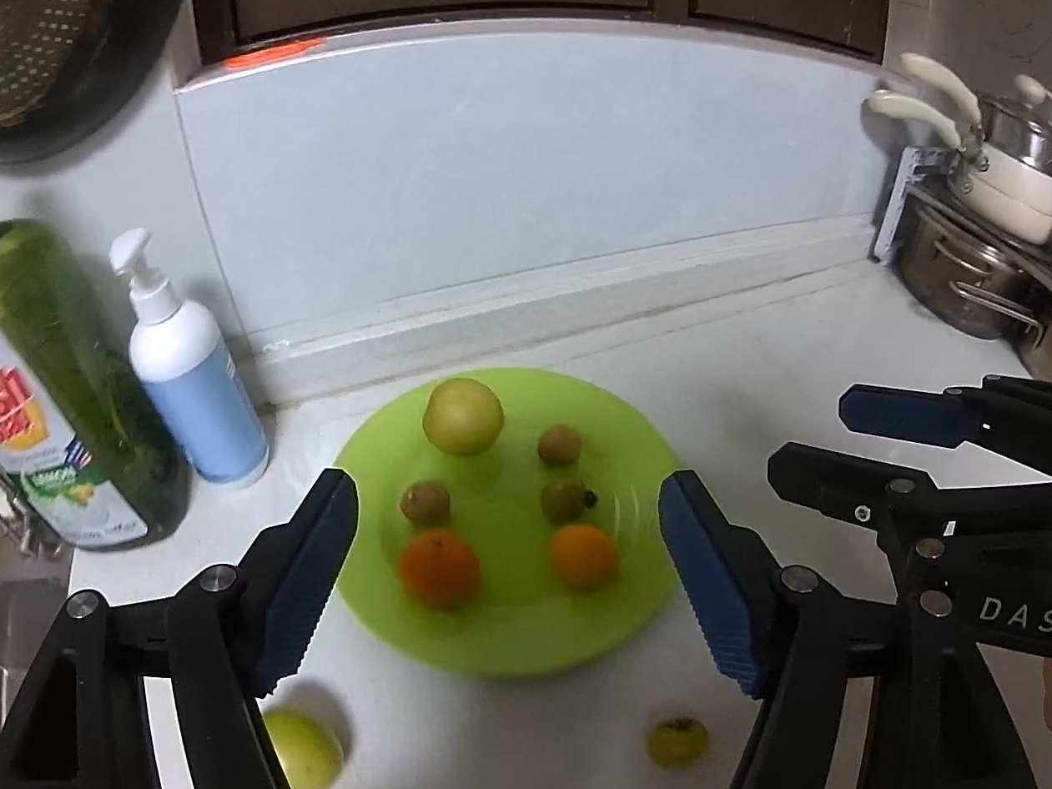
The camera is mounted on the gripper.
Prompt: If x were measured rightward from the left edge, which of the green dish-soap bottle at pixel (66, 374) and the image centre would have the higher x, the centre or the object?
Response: The centre.

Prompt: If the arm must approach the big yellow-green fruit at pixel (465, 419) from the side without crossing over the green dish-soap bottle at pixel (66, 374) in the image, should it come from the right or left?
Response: Right.

